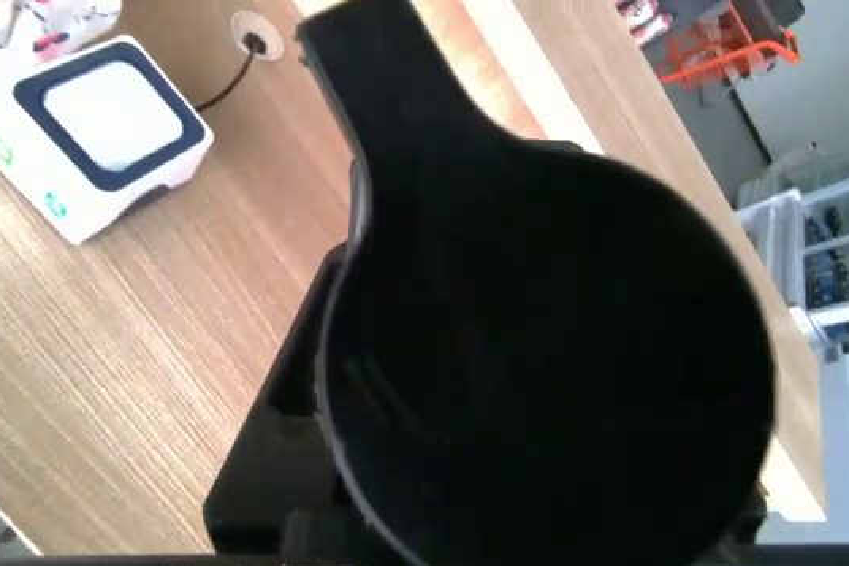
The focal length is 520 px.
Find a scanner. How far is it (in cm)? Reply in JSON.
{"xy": [98, 127], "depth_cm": 32.5}
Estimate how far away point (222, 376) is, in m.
0.38
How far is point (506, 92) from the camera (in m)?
0.46
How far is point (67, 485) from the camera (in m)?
0.31
